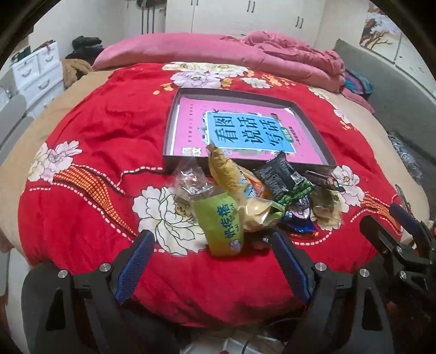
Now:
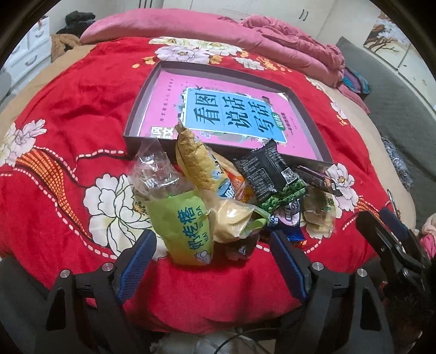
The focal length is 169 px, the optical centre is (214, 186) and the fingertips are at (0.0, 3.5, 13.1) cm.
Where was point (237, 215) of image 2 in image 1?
[260, 208]
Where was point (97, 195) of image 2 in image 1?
[144, 203]
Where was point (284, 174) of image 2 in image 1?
[292, 177]
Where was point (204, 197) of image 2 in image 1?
[234, 197]
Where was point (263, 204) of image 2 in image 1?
[279, 202]
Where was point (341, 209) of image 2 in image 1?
[347, 204]
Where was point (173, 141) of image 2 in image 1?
[205, 158]
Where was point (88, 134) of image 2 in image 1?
[128, 154]
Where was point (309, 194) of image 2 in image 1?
[317, 193]
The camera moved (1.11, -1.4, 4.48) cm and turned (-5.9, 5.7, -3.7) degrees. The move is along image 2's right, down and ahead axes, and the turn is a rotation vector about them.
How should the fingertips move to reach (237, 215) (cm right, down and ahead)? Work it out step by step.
Same point in image 1: (260, 208)
Lens distortion: small
With the camera's turn undone = (260, 208) rotated by (5.9, -5.7, 3.7) degrees = (241, 192)
Shift in y = 192 - 215 = -23 px
Pixels from centre = 192 - 186 = 6 px
Depth = (focal length * move down - pixels from centre * move ahead) / shift = (169 * (-1.4) - 6 * 4.48) / (-23) = (-236.6 - 26.88) / (-23) = -263.48 / (-23) = 11.5 cm
Right of the camera = (x - centre x) * depth / focal length = (237 - 214) * 11.5 / 169 = 1.6 cm
Down from the camera = (y - centre y) * depth / focal length = (215 - 186) * 11.5 / 169 = 2.0 cm
Offset = (right, down, depth) - fingertips = (1.6, 2.0, 11.5) - (0.0, 3.5, 13.1) = (1.6, -1.5, -1.6) cm
Between the fingers? no
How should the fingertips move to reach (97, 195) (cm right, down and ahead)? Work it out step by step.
Same point in image 1: (144, 203)
Lens distortion: too large to triangulate
Estimated depth: about 13.4 cm
Right of the camera: about -11.4 cm
Down from the camera: about 0.9 cm
Offset = (right, down, depth) - fingertips = (-11.4, 0.9, 13.4) - (0.0, 3.5, 13.1) = (-11.4, -2.6, 0.3) cm
Between the fingers? no
